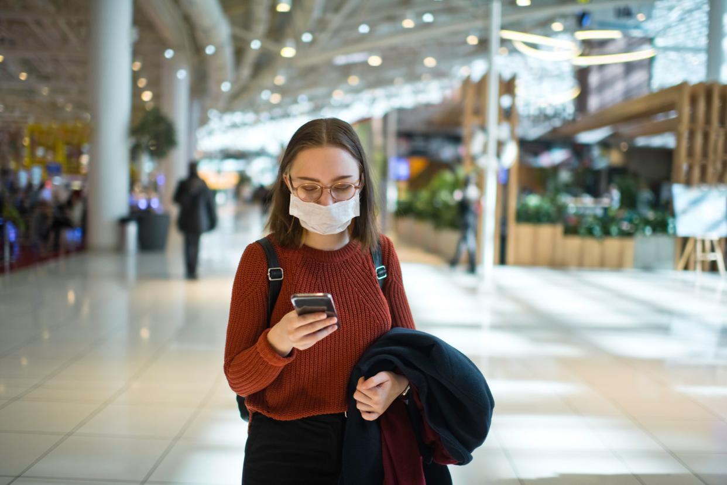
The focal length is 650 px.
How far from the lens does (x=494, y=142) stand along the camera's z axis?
992 cm

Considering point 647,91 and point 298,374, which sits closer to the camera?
point 298,374

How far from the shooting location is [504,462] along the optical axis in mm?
3182

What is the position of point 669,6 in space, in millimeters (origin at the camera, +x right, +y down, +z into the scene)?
(6144, -4724, 13055)

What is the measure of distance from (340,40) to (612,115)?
10.1 m

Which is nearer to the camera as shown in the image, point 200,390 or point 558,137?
point 200,390

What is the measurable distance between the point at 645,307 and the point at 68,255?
9711 millimetres

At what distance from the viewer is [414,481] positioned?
5.10ft

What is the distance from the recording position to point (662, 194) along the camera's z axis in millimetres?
24391

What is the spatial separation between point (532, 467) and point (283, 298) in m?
2.04

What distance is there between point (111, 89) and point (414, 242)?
9.06 metres

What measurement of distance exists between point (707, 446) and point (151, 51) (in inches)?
842

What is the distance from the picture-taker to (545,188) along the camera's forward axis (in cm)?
2659

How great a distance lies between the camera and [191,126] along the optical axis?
31.4 m

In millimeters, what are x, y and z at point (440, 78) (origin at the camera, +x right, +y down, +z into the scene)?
(4278, -9126, 36188)

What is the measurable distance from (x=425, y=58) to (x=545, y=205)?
1634 centimetres

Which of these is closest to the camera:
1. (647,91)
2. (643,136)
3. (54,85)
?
(643,136)

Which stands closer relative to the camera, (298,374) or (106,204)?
(298,374)

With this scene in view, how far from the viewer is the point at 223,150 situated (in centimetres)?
6544

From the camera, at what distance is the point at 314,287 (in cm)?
165

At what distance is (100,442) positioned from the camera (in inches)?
129

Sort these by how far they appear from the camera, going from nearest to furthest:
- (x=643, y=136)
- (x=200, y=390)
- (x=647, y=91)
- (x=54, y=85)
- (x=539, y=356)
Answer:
(x=200, y=390)
(x=539, y=356)
(x=643, y=136)
(x=647, y=91)
(x=54, y=85)

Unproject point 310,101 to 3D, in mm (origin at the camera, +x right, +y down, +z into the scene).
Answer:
(-3372, -8997, 41438)
